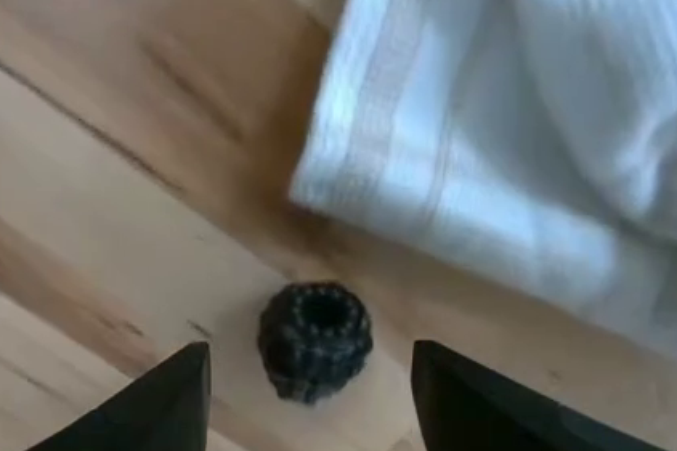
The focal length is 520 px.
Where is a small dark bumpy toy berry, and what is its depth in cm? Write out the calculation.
Location: (313, 326)
Edges: (288, 286), (340, 389)
Apparent span = √((340 - 288)² + (389 - 286)²) = 115 px
Physical span ≈ 2.3 cm
Depth = focal length · physical span / apparent span = 520 · 2.3 / 115 = 10.4 cm
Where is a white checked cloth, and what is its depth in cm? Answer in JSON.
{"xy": [541, 134], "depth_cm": 9.1}
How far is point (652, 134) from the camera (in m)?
0.08
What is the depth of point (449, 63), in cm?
8.9
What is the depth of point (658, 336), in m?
0.10
